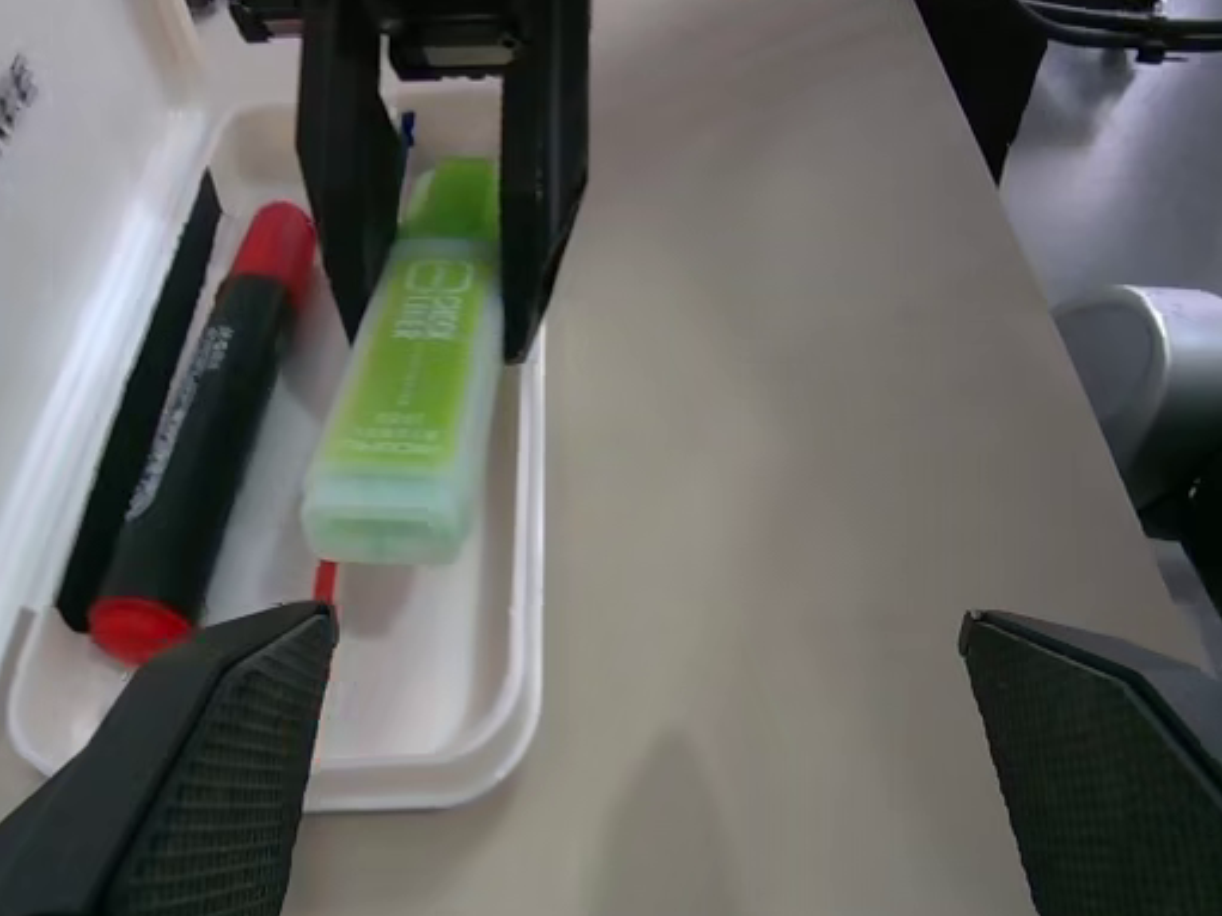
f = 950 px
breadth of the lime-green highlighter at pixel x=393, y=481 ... 0.027 m.
